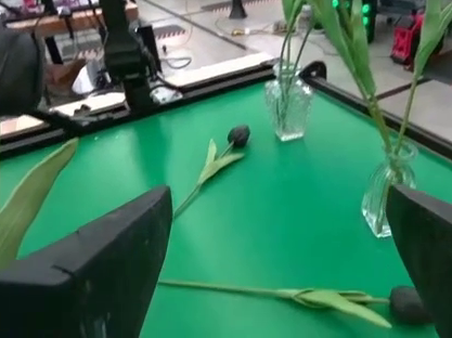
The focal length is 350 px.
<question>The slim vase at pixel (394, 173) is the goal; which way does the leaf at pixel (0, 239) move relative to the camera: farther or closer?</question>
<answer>farther</answer>
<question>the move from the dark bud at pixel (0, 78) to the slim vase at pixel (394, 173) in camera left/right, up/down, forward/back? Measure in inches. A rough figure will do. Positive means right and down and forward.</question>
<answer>+11, +3, +10</answer>
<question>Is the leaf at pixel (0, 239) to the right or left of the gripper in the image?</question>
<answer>left</answer>
